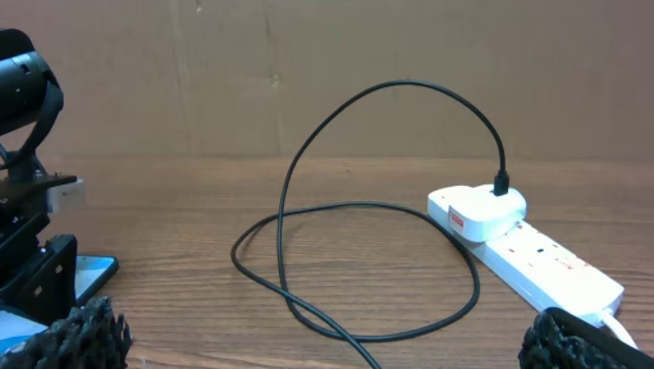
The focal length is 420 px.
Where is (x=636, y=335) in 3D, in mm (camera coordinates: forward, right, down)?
(309, 235, 114)

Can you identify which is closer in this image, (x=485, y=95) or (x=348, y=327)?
(x=348, y=327)

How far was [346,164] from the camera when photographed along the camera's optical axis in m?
0.612

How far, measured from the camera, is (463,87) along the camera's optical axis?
567mm

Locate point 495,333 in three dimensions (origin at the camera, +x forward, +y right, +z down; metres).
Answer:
(0.320, 0.131, 0.115)

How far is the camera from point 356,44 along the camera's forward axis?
56.4cm

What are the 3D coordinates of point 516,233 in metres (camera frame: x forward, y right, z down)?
(0.379, 0.175, 0.045)

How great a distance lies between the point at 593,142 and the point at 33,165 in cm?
66.2

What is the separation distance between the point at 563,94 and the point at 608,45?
0.077 meters

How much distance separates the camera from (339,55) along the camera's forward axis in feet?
1.883

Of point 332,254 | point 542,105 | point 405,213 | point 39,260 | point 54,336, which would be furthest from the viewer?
point 542,105

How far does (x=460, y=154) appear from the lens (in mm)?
611

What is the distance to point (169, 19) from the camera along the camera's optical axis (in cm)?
58.9

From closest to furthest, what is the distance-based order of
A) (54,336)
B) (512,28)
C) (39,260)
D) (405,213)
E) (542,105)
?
(54,336), (39,260), (405,213), (512,28), (542,105)

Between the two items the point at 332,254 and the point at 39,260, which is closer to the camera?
the point at 39,260

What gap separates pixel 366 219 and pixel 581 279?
22.0cm

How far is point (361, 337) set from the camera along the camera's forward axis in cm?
32.4

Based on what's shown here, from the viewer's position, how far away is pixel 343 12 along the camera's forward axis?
548 millimetres

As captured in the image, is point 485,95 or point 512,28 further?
point 485,95

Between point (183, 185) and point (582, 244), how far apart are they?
0.495m

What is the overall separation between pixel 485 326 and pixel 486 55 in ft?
1.205

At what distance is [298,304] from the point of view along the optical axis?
340mm

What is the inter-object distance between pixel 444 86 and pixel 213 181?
1.149 feet
